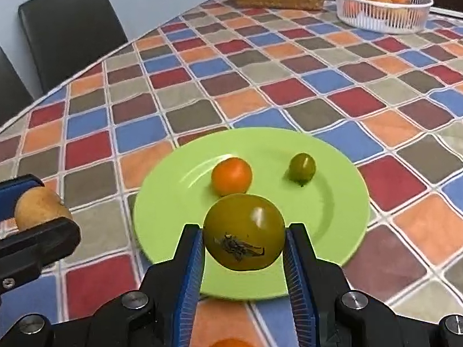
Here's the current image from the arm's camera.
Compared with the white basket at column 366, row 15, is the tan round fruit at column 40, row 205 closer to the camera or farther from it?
Closer.

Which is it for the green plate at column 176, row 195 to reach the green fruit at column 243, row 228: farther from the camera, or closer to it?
Closer.

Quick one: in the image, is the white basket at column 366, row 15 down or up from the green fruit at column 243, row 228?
Up.

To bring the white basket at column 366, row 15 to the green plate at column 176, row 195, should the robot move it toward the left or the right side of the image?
Left.

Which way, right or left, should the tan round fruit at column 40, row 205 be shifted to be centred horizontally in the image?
Right.

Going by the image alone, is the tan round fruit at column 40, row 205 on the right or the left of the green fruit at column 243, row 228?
Left.

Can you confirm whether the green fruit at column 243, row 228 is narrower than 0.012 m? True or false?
False.

